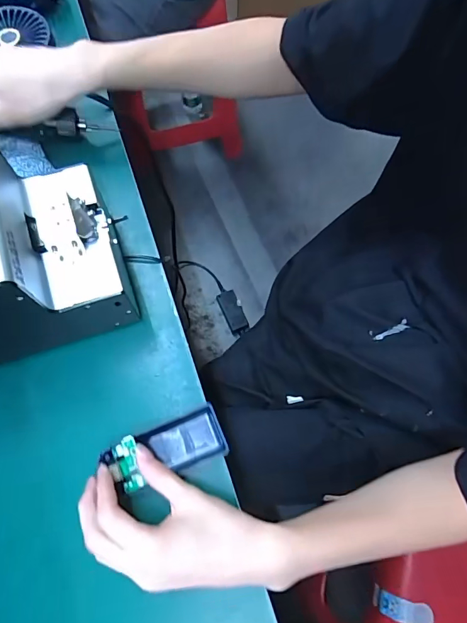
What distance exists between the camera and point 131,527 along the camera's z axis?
11.20 inches

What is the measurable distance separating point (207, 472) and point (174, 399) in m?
0.070

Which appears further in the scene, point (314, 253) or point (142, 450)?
point (314, 253)

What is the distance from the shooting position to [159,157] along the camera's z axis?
1.163 meters

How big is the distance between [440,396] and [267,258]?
0.851 meters

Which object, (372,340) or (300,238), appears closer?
(372,340)

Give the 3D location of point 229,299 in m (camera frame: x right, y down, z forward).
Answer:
(-0.012, -0.035, 1.166)

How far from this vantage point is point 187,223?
1.227m

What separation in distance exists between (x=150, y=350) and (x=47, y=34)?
369 mm

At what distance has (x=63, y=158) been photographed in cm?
43.2

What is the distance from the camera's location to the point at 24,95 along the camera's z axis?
36.6 cm

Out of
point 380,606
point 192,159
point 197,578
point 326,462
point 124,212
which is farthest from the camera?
point 192,159

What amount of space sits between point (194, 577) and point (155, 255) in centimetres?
27.5

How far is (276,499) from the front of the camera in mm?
478

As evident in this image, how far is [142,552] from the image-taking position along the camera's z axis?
0.904 feet

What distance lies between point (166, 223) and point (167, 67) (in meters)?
0.821

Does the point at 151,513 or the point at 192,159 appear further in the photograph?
the point at 192,159

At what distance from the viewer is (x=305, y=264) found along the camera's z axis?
57.8 cm

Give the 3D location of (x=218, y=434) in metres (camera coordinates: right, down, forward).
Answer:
(-0.013, 0.106, 0.348)

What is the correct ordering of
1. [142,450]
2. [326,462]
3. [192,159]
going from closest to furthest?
1. [142,450]
2. [326,462]
3. [192,159]

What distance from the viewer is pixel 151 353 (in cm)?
38.0

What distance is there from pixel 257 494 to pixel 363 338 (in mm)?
221

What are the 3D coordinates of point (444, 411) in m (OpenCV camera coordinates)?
(0.220, 0.104, 0.422)
